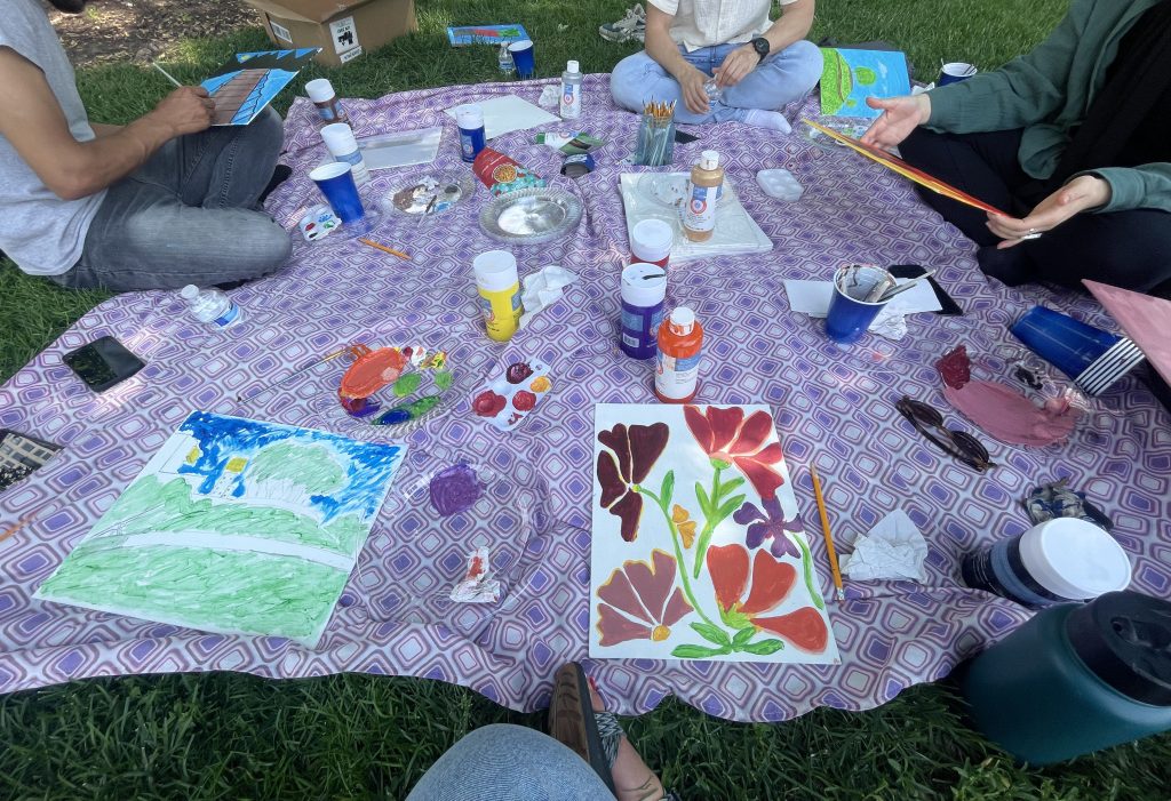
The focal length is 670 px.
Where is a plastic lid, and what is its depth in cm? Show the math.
Pixel: (1074, 558)
Edges: (1020, 542), (1129, 576)
Size in pixels = √((1129 - 1020)² + (576 - 542)²) = 114 px
Real size ≈ 10.5 cm
Depth = focal length · real size / size in pixels = 670 · 10.5 / 114 = 61.7 cm
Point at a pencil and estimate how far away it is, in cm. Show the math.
Pixel: (827, 533)
Edges: (811, 462), (842, 600)
Size in pixels = √((842 - 811)² + (600 - 462)²) = 141 px
Real size ≈ 16.1 cm
Depth = focal length · real size / size in pixels = 670 · 16.1 / 141 = 76.5 cm
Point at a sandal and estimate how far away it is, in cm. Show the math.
Pixel: (583, 722)
Edges: (557, 670), (616, 794)
Size in pixels = √((616 - 557)² + (794 - 670)²) = 137 px
Real size ≈ 12.9 cm
Depth = focal length · real size / size in pixels = 670 · 12.9 / 137 = 63.1 cm
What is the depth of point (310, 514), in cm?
79.1
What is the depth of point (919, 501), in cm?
79.8
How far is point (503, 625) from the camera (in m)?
0.720
